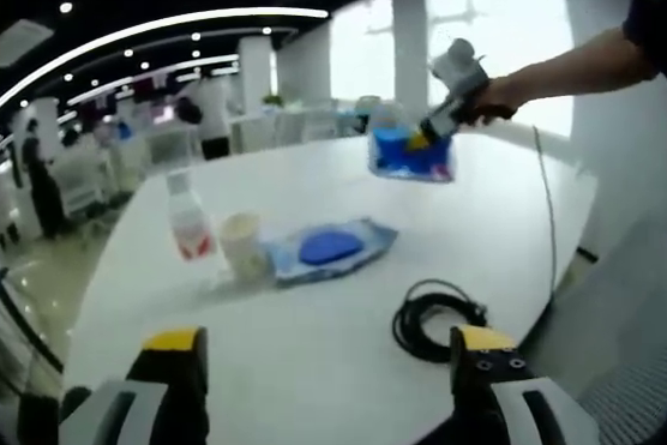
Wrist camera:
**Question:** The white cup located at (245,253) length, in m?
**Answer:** It measures roughly 0.10 m.

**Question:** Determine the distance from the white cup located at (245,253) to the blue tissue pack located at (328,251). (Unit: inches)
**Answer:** 5 in

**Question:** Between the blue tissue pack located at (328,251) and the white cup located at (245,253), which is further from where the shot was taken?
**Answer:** Probably the blue tissue pack.

